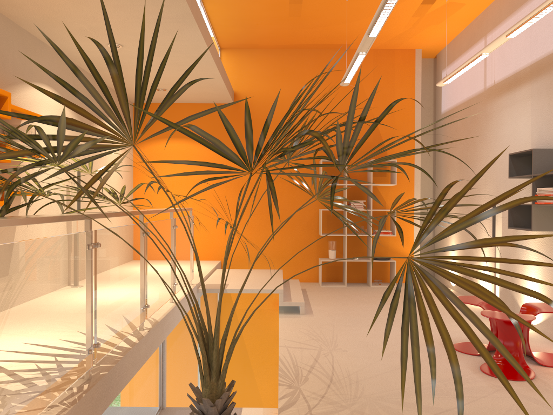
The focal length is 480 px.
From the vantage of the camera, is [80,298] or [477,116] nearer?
[80,298]

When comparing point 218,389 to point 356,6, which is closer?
point 218,389

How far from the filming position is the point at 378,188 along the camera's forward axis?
7904mm

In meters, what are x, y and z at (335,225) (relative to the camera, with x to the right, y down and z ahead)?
(0.97, 0.30, 7.91)

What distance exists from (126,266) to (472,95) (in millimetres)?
5451

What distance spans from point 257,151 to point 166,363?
2.90m

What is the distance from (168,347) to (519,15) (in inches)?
202

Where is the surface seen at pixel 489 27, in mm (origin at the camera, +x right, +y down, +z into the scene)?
(2716, -2302, 6122)

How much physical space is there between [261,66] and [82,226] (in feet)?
12.8

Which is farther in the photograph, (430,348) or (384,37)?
(384,37)

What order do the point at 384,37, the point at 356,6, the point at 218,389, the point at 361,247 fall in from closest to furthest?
the point at 218,389 < the point at 356,6 < the point at 384,37 < the point at 361,247

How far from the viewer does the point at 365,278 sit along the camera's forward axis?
7919 mm

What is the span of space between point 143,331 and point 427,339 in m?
2.53

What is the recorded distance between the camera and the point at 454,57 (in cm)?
734

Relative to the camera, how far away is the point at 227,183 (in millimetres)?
7918

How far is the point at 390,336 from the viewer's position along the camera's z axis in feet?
15.5

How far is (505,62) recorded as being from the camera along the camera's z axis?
5.66 m

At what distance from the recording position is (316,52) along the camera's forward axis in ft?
25.9

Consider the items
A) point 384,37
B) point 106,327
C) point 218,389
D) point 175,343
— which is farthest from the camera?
point 384,37

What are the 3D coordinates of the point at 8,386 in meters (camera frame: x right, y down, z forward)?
(-0.99, 0.67, 1.78)

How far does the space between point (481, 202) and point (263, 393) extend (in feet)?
15.1

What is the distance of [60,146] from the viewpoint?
186 cm

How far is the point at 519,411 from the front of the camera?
9.97 feet
